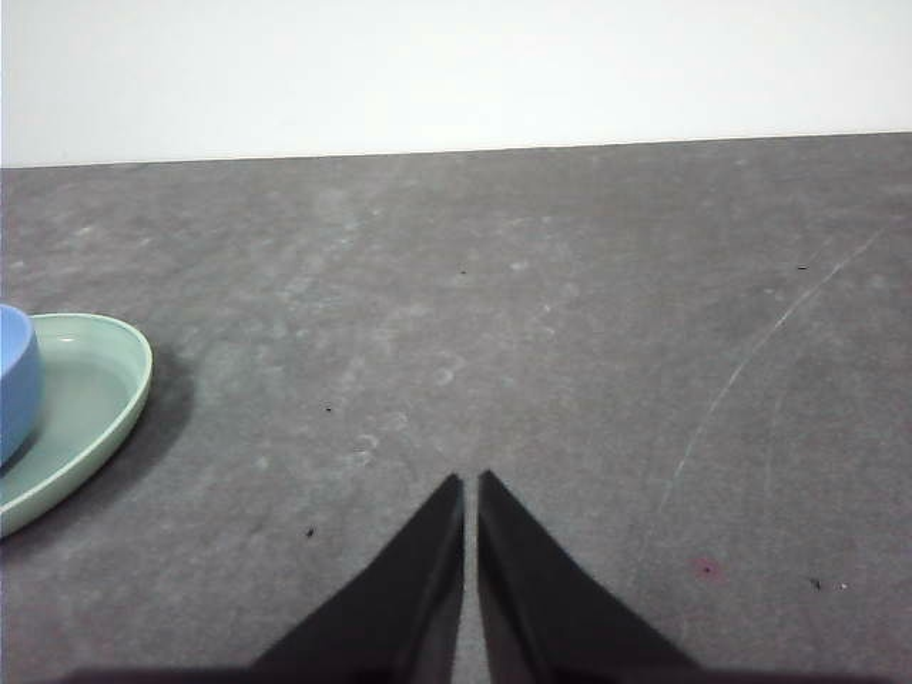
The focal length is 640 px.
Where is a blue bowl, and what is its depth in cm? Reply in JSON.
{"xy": [12, 386], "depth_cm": 28.9}
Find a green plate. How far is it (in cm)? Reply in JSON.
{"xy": [86, 413], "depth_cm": 34.5}
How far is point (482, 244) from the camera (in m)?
0.50
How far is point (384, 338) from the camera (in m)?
0.40
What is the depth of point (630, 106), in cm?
66.1
